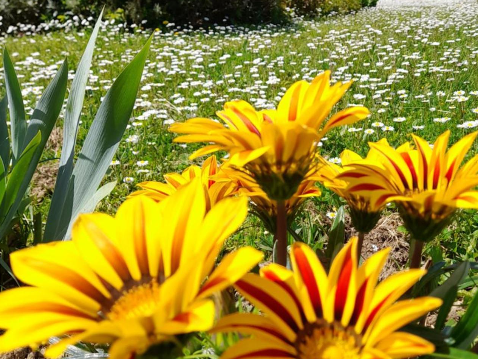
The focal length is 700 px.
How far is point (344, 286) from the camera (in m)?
0.700
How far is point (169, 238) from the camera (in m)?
0.686
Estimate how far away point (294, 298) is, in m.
0.695
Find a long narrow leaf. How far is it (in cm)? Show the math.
Pixel: (71, 135)
Edge pixels: (46, 240), (100, 13)
Span in the image = √((100 - 46)² + (240 - 13)²) = 233 px
Actual span ≈ 32.0 cm
Distance = focal length × actual span / span in the image = 700 × 32.0 / 233 = 96.1 cm
